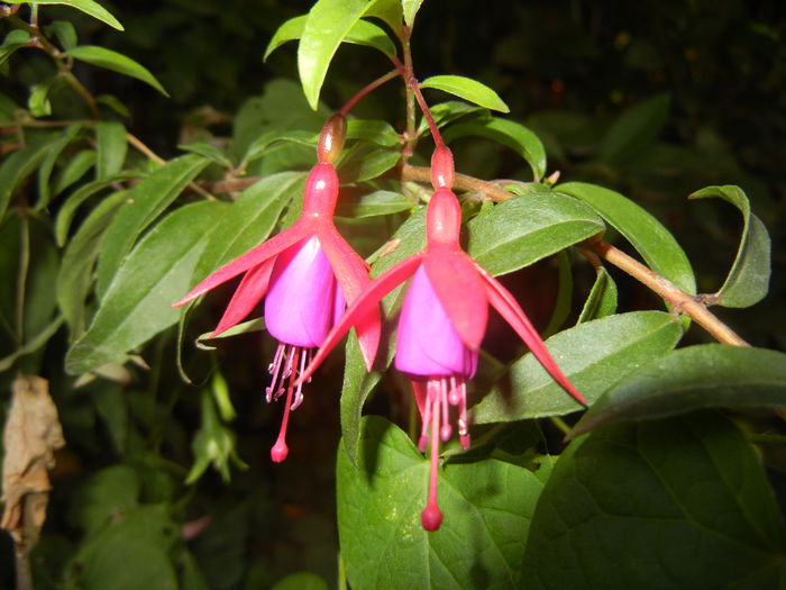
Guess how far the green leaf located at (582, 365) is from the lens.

16.1 cm

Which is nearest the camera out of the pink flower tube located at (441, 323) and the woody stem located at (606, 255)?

the pink flower tube

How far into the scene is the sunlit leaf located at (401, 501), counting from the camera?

19.2 cm

